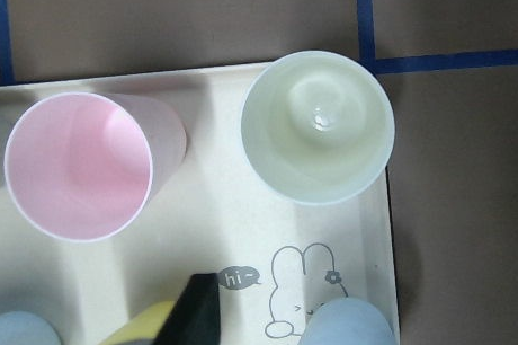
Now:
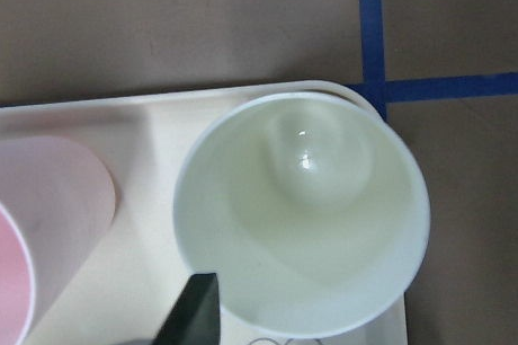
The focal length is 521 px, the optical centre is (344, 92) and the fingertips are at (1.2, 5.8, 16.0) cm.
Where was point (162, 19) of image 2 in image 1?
[220, 15]
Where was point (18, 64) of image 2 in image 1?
[121, 47]
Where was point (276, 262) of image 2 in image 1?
[298, 172]
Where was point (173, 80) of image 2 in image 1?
[227, 58]
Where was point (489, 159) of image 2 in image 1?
[451, 115]
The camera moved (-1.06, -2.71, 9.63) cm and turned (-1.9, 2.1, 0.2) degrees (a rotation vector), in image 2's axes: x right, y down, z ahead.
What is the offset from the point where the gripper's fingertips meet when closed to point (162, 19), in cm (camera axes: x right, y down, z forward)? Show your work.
In image 1: (220, 15)
Lens distortion: small
With the camera's turn undone = (220, 15) rotated by (1.9, -2.1, -0.2) degrees = (199, -3)
Parallax in x = 199 - 162 = 37 px
Pixels from centre = 199 - 344 = -145 px
Depth = (focal length * move right - pixels from centre * move ahead) / parallax = (521 * (-1.06) - (-145) * 9.63) / 37 = (-552.26 - (-1396.35)) / 37 = 844.09 / 37 = 22.8 cm
Right of the camera = (x - centre x) * depth / focal length = (162 - 344) * 22.8 / 521 = -8.0 cm
Down from the camera = (y - centre y) * depth / focal length = (19 - 92) * 22.8 / 521 = -3.2 cm
From the fingertips = (right, down, depth) - fingertips = (-8.0, -3.2, 22.8) - (1.2, 5.8, 16.0) = (-9.2, -9.0, 6.8) cm
Is that point where the fingertips would close? no
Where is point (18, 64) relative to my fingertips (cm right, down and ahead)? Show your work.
In image 1: (121, 47)
Lens distortion: small
With the camera's turn undone = (121, 47) rotated by (1.9, -2.1, -0.2) degrees = (97, 29)
Parallax in x = 97 - 18 = 79 px
Pixels from centre = 97 - 344 = -247 px
Depth = (focal length * move right - pixels from centre * move ahead) / parallax = (521 * (-1.06) - (-247) * 9.63) / 79 = (-552.26 - (-2378.61)) / 79 = 1826.35 / 79 = 23.1 cm
Right of the camera = (x - centre x) * depth / focal length = (18 - 344) * 23.1 / 521 = -14.5 cm
Down from the camera = (y - centre y) * depth / focal length = (64 - 92) * 23.1 / 521 = -1.2 cm
From the fingertips = (right, down, depth) - fingertips = (-14.5, -1.2, 23.1) - (1.2, 5.8, 16.0) = (-15.7, -7.0, 7.1) cm
Is that point where the fingertips would close? no
